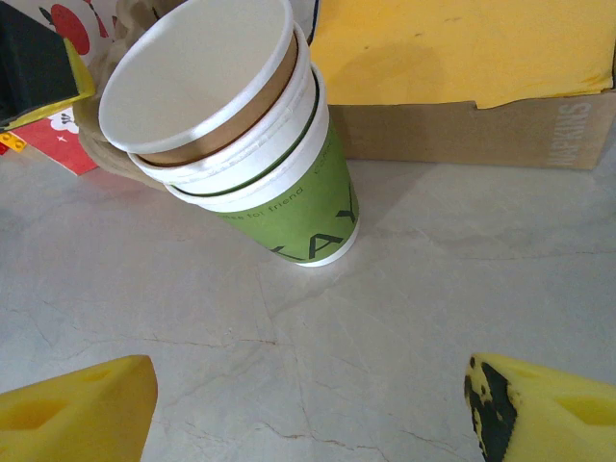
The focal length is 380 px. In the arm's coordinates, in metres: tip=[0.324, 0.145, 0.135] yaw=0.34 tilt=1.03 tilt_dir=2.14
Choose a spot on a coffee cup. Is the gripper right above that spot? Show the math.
Coffee cup: pixel (279, 183)
Going straight down, the gripper lands at: (396, 414)
Error right in the image ~ -0.020 m
Error up in the image ~ 0.080 m
Image right, in the arm's axes = (cos(yaw), sin(yaw)) = (cos(0.34), sin(0.34)) = (0.943, 0.333)
Image up, in the arm's axes = (-sin(yaw), cos(yaw)) = (-0.333, 0.943)
Move = error right * image right + error up * image up = -0.020 * (0.943, 0.333) + 0.080 * (-0.333, 0.943) = (-0.045, 0.069) m
Target = tip + move = (0.324, 0.145) + (-0.045, 0.069) = (0.279, 0.214) m
Length of the move = sqrt((-0.045)**2 + 0.069**2) = 0.082 m
Lined up (within 0.02 m)? 0.082 >= 0.02, so no
